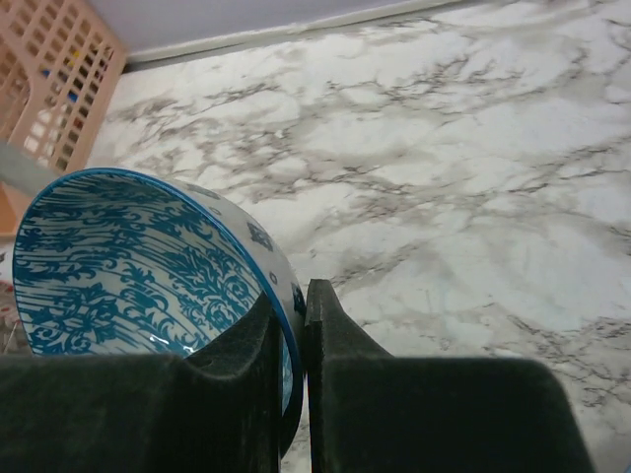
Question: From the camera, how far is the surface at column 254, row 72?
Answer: I'd estimate 48.0 cm.

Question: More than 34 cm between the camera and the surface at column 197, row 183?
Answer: yes

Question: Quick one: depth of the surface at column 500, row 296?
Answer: Estimated at 29.6 cm.

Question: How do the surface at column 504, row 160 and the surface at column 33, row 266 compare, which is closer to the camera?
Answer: Pretty sure it's the surface at column 33, row 266.

